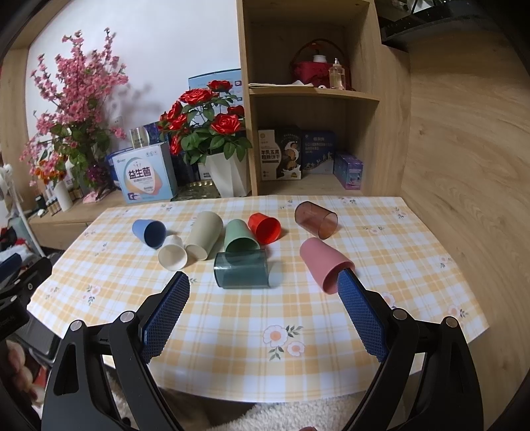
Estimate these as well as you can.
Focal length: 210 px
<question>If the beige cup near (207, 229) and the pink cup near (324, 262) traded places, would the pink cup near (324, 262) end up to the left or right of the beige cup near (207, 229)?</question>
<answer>Left</answer>
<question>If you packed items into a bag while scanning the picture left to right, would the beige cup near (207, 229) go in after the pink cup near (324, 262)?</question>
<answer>No</answer>
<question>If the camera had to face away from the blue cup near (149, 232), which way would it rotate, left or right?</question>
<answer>Right</answer>
